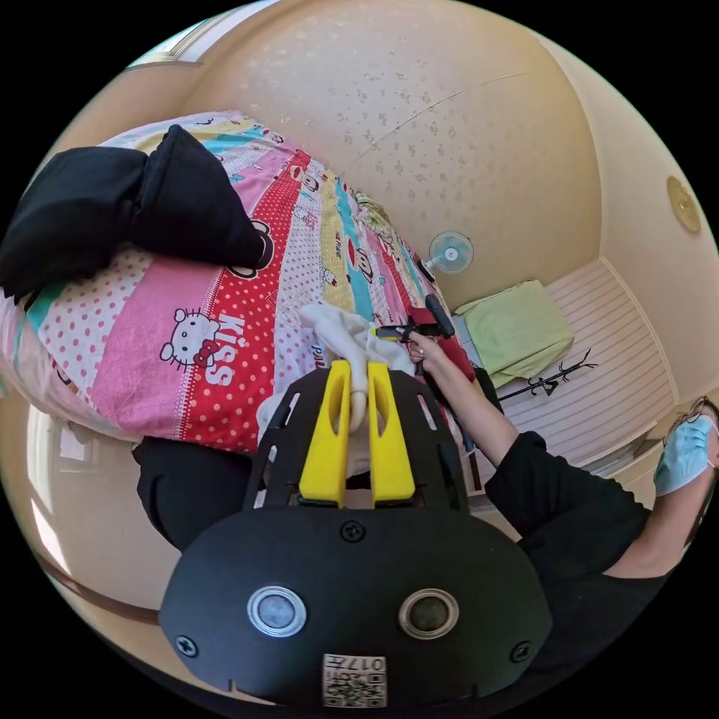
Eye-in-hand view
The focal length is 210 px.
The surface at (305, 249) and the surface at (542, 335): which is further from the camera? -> surface at (542, 335)
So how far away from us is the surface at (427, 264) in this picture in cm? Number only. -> 160.9
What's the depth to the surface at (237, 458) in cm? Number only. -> 23.6
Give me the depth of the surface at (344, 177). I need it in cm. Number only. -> 107.9
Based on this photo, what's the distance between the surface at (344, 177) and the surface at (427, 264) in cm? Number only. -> 95.1
